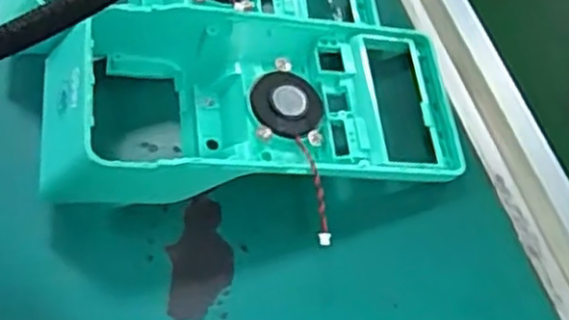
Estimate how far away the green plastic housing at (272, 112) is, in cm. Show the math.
Opposite edges: (42, 109), (452, 109)
Physical size ~ 18.9 cm
Size in the image = 452 - 42 = 410 px
Focal length ~ 740 px
Depth = focal length * physical size / size in the image = 740 * 18.9 / 410 = 34.1 cm
